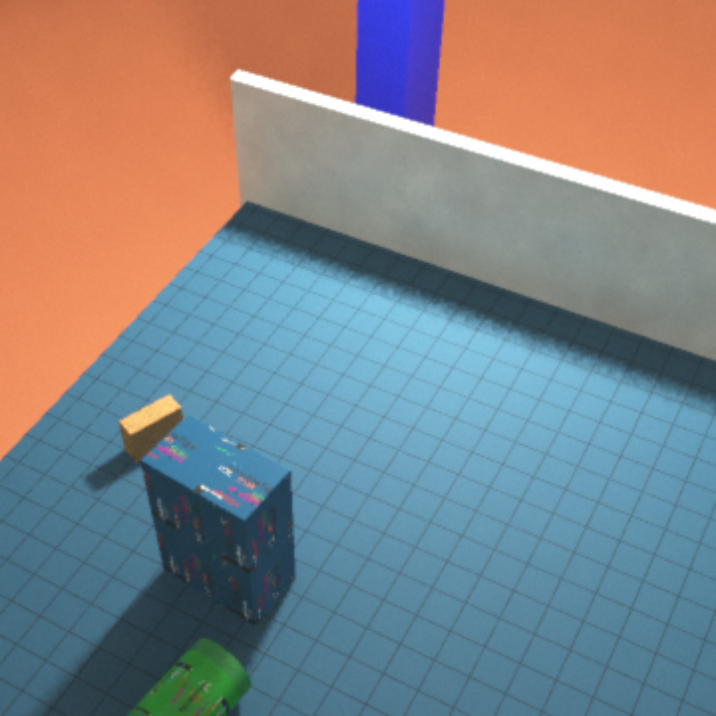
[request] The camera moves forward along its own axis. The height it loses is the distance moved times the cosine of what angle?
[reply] 45 deg
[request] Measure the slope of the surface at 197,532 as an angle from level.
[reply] 90 deg
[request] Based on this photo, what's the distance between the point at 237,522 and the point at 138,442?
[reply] 27.3 centimetres
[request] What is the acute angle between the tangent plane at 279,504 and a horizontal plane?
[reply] 90 deg
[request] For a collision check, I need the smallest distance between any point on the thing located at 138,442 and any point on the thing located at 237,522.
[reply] 11.4 centimetres
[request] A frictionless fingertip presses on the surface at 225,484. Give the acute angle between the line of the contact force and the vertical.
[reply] 0 deg
